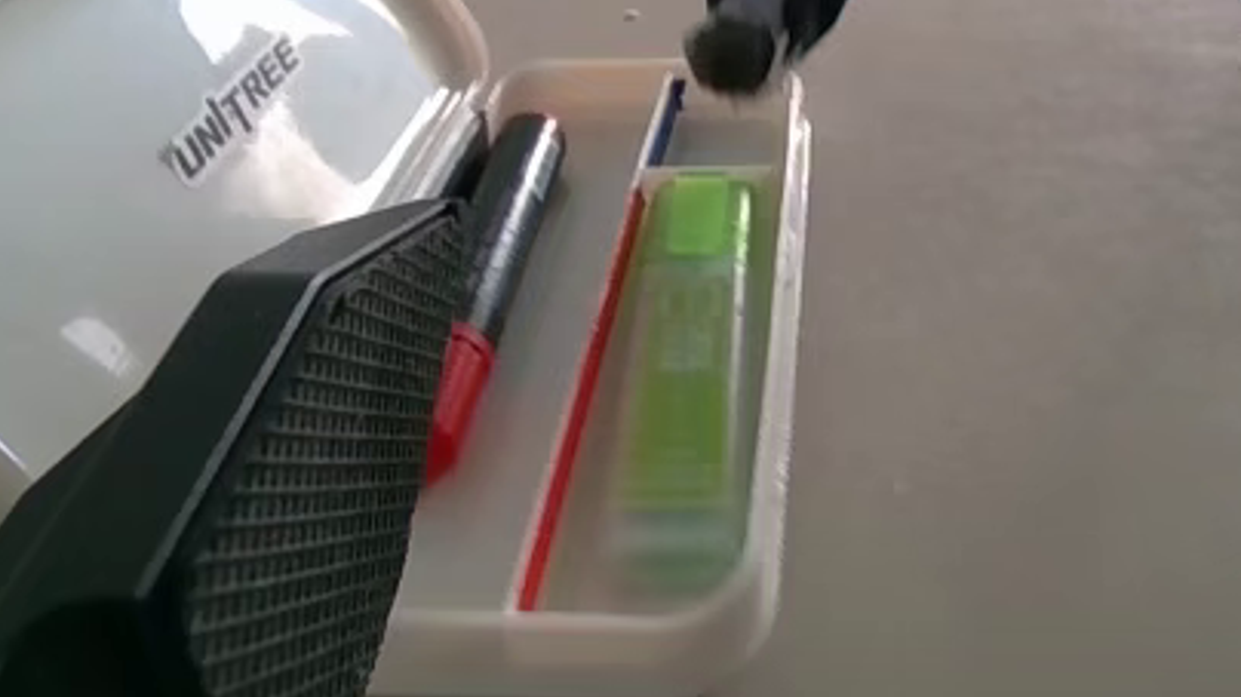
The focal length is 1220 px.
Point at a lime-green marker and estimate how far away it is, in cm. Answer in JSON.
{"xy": [683, 468], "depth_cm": 23.3}
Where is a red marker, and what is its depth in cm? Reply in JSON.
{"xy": [520, 176], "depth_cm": 31.4}
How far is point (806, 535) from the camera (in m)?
0.225
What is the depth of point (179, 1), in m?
0.239
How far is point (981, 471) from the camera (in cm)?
24.2
